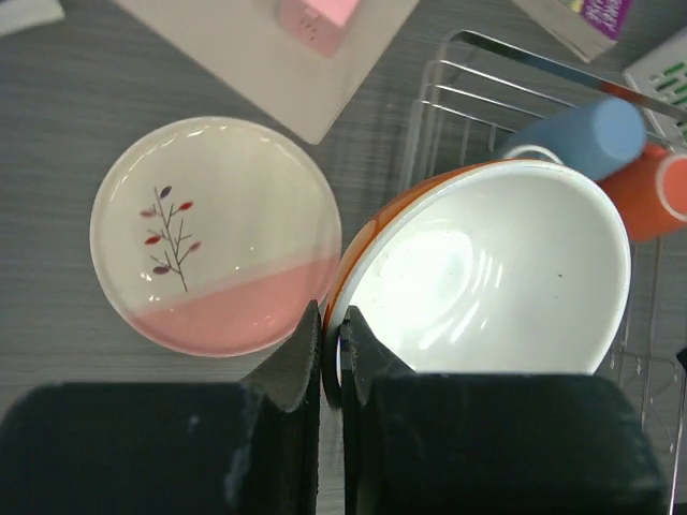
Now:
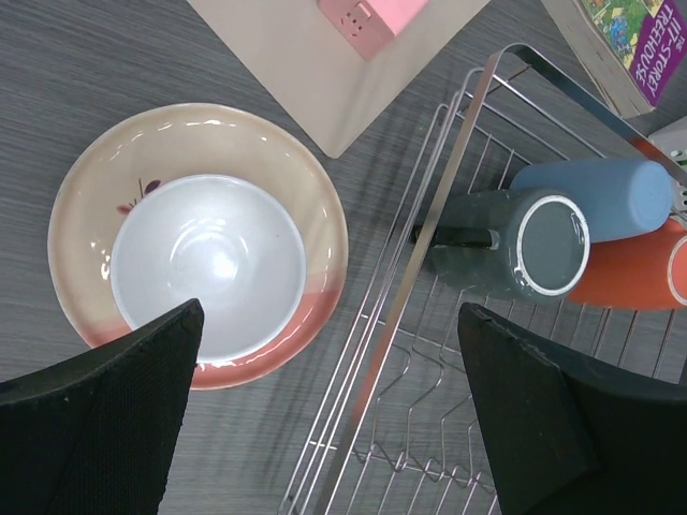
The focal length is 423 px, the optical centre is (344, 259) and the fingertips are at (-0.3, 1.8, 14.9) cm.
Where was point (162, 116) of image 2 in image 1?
[165, 134]
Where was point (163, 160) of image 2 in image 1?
[172, 170]
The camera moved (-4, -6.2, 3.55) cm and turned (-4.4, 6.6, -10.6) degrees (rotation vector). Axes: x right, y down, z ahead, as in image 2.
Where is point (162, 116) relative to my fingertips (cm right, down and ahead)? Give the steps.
Match in image 1: (165, 134)
Lens distortion: small
Corrected for the turn = (165, 134) rotated by (4.4, -6.6, 10.6) degrees = (130, 51)
Parallax in y = 51 - 116 = -65 px
Pixels from centre = 51 - 259 = -208 px
Depth = (focal length * move down - pixels from centre * move ahead) / parallax = (423 * (-6.2) - (-208) * 3.55) / (-65) = (-2622.6 - (-738.4)) / (-65) = -1884.2 / (-65) = 29.0 cm
Right of the camera ≈ -12.6 cm
Down from the camera ≈ -9.9 cm
Offset = (right, down, depth) - fingertips = (-12.6, -9.9, 29.0) - (-0.3, 1.8, 14.9) = (-12.3, -11.7, 14.1) cm
Between the fingers? no
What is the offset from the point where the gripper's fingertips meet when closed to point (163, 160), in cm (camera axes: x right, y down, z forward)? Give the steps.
Match in image 1: (172, 170)
Lens distortion: small
Corrected for the turn = (172, 170) rotated by (4.4, -6.6, 10.6) degrees = (132, 92)
Parallax in y = 92 - 160 = -68 px
Pixels from centre = 92 - 259 = -167 px
Depth = (focal length * move down - pixels from centre * move ahead) / parallax = (423 * (-6.2) - (-167) * 3.55) / (-68) = (-2622.6 - (-592.85)) / (-68) = -2029.75 / (-68) = 29.8 cm
Right of the camera = (x - centre x) * depth / focal length = (163 - 344) * 29.8 / 423 = -12.8 cm
Down from the camera = (y - centre y) * depth / focal length = (160 - 259) * 29.8 / 423 = -7.0 cm
Offset = (right, down, depth) - fingertips = (-12.8, -7.0, 29.8) - (-0.3, 1.8, 14.9) = (-12.5, -8.8, 14.9) cm
Between the fingers? no
